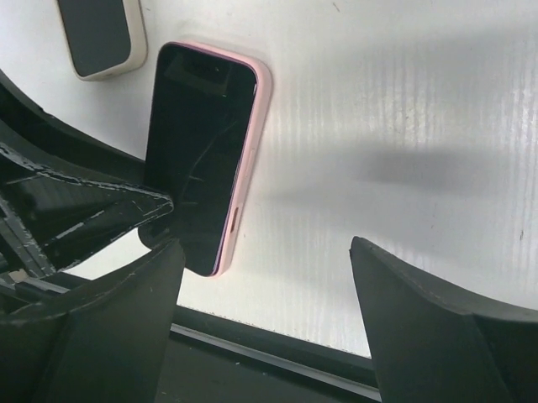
> Determine if the end effector, advanced 10 cm along its pointing direction, would still be short of the pink rubbery phone case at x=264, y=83.
A. Yes
B. No
B. No
> Looking at the image, how far left or right of the fingertips is the pink rubbery phone case (centimetres)?
Left 0.2 cm
